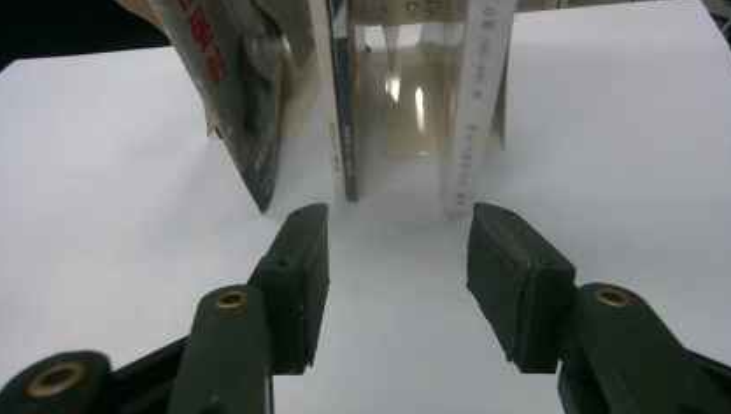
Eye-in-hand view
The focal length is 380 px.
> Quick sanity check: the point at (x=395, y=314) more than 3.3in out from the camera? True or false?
True.
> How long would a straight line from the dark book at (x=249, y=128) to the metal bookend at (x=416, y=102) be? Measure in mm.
136mm.
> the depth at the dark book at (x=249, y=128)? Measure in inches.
10in.
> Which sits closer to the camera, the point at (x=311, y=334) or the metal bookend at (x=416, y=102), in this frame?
The point at (x=311, y=334).
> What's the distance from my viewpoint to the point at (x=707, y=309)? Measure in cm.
18cm.
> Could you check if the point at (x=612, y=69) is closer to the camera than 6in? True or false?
False.
